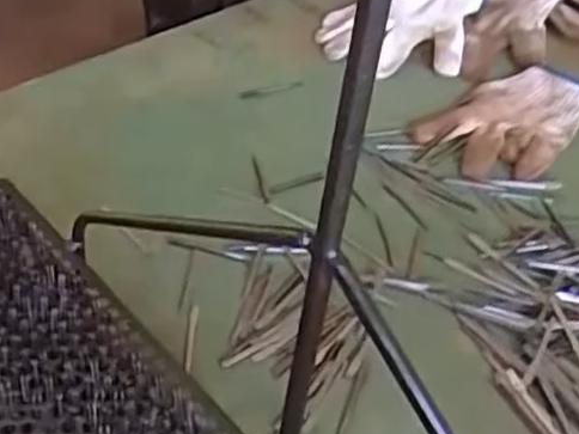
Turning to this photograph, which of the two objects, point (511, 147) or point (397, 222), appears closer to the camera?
point (397, 222)

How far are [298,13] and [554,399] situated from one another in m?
0.573

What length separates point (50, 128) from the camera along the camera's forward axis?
2.414 feet

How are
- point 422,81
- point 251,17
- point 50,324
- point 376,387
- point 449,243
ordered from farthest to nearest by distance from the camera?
point 251,17 → point 422,81 → point 449,243 → point 376,387 → point 50,324

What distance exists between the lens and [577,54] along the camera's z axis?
35.03 inches

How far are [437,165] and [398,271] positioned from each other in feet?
0.497

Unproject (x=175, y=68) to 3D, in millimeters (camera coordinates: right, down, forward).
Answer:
(-116, -149, 826)

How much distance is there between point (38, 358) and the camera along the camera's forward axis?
439 millimetres

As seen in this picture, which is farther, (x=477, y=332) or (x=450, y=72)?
(x=450, y=72)

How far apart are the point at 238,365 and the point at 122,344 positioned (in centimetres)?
11.4

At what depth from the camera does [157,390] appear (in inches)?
16.86

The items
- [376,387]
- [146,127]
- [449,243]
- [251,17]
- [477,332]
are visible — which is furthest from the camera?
[251,17]

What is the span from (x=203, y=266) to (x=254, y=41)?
0.384 metres

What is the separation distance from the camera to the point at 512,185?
0.721 metres

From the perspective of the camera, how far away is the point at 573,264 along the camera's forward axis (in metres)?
0.643

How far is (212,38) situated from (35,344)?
550 mm

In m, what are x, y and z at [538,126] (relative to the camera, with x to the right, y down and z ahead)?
(0.229, -0.083, 0.787)

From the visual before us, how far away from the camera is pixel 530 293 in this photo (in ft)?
2.024

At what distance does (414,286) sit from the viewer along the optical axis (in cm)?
62.2

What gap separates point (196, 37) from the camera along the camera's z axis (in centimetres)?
90.2

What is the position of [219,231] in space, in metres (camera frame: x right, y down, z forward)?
(-0.031, 0.006, 0.361)

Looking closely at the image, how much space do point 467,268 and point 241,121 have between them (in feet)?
0.862

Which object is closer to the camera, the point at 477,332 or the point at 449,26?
the point at 477,332
